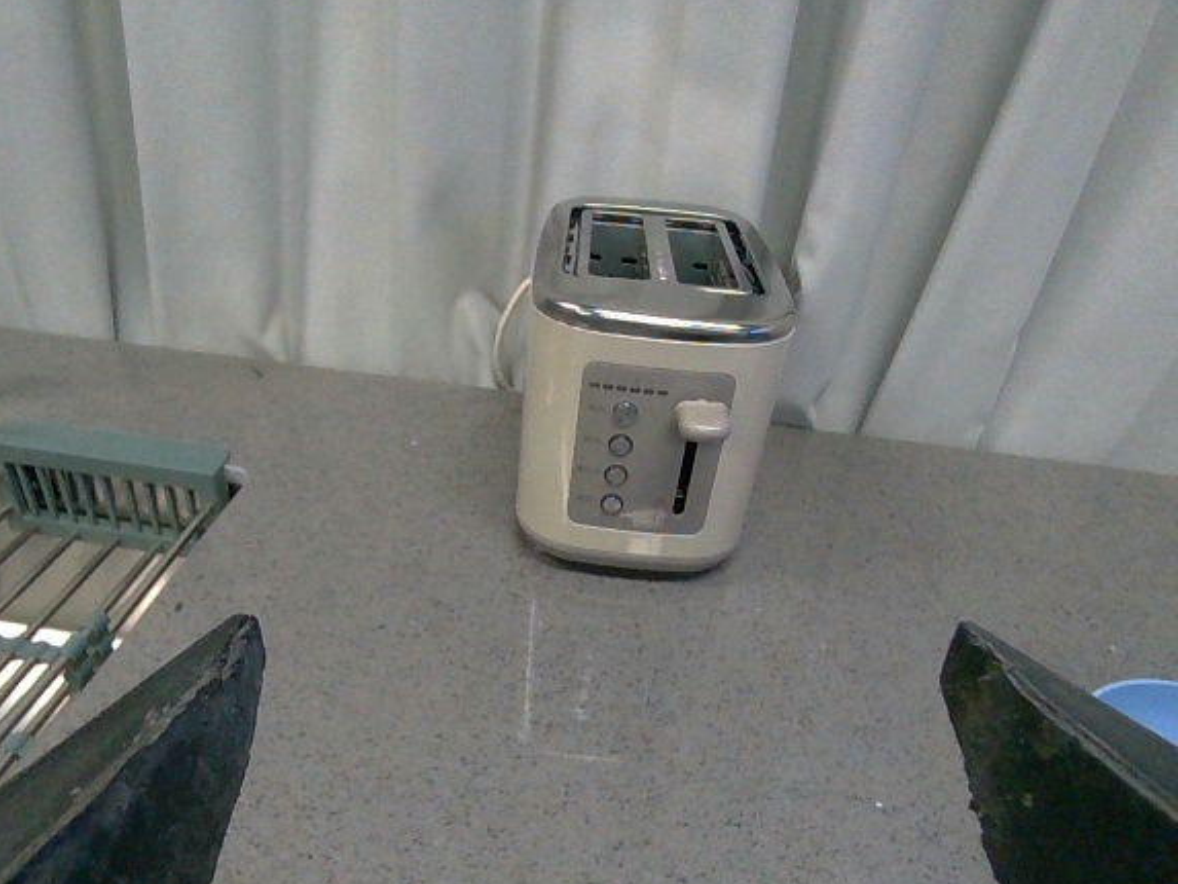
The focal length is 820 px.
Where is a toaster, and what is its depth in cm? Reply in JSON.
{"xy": [658, 299], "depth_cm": 45.0}
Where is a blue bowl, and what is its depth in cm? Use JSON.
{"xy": [1148, 700], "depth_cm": 40.7}
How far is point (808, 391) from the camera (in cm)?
70.0
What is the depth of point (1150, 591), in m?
0.566
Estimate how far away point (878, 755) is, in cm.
43.3
